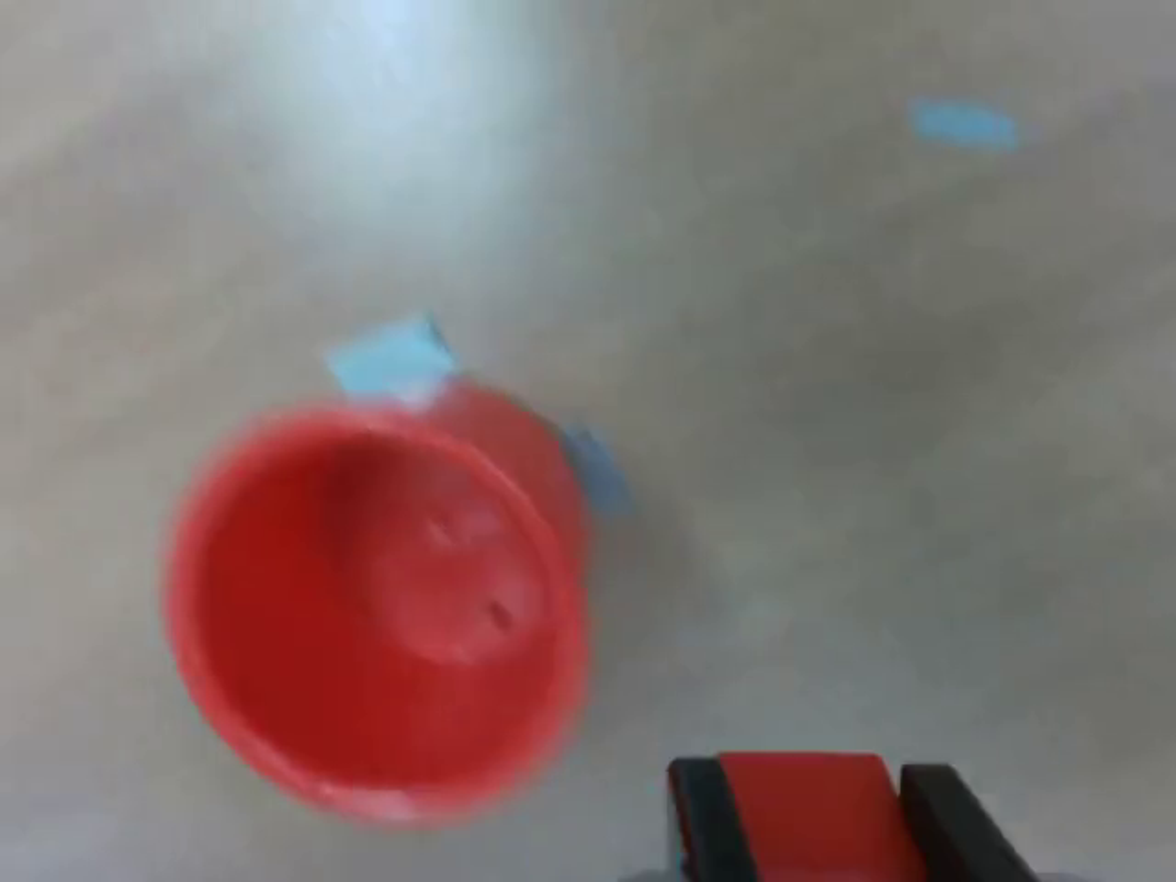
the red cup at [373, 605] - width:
10 centimeters
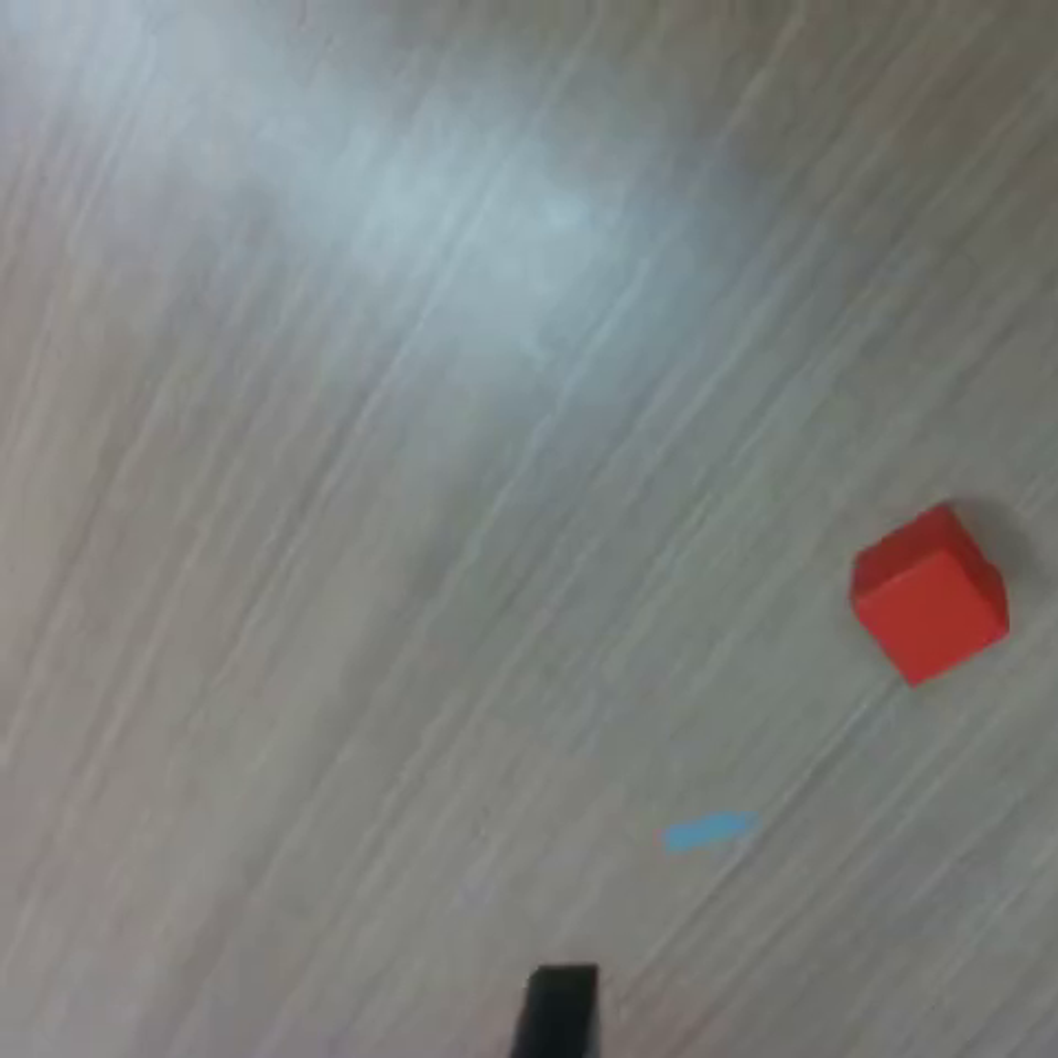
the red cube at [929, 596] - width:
3 centimeters
